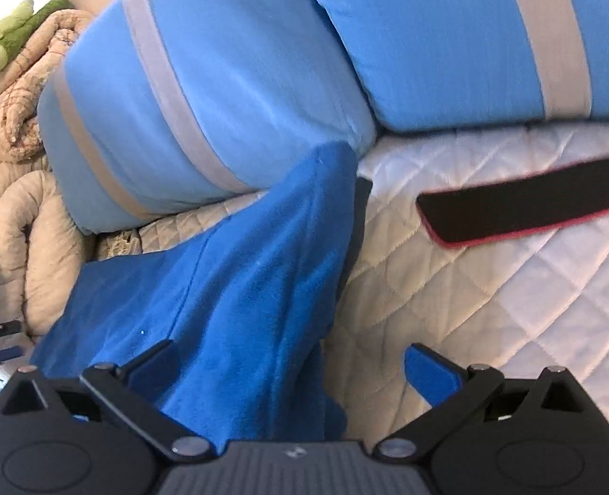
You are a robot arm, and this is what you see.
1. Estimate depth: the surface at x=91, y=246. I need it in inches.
23.6 inches
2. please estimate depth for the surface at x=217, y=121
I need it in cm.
40.3 centimeters
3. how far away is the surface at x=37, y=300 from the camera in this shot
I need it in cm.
50.1 centimeters
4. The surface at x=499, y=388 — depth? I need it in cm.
7.6 centimeters
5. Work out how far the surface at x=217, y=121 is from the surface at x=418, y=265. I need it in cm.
29.1 centimeters
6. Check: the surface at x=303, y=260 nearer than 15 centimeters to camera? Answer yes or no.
no
